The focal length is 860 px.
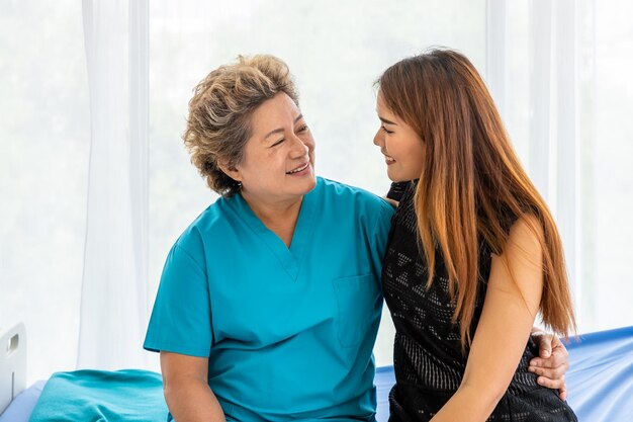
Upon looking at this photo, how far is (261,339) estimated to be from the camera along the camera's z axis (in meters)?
1.78

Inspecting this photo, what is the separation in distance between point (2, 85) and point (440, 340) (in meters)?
2.30

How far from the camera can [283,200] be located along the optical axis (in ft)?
6.00

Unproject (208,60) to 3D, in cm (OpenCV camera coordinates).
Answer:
(-41, -57, 328)

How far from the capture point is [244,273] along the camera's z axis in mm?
1800

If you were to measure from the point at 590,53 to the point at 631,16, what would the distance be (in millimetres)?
270

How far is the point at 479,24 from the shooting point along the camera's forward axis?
3.61m

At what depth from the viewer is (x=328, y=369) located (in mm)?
1803

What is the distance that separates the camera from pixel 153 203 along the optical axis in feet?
11.0

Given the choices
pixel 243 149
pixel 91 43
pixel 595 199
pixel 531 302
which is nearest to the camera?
pixel 531 302

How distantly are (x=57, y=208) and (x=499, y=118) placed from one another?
7.23 ft

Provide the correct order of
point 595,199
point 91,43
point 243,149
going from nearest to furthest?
point 243,149 → point 91,43 → point 595,199

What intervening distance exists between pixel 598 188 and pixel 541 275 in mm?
2415

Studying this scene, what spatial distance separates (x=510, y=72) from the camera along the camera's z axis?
3619mm

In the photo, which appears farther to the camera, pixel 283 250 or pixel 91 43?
pixel 91 43

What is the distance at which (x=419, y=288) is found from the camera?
166 centimetres

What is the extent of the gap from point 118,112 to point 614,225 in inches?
86.9

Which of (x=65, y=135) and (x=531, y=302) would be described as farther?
(x=65, y=135)

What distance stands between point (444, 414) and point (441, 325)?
176 millimetres

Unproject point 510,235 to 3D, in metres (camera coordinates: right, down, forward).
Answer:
(0.35, 0.04, 1.55)

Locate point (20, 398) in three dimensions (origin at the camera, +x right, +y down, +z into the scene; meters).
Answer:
(-0.78, 0.49, 2.27)

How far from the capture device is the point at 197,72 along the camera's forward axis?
327 cm

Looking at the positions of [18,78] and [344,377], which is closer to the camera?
[344,377]
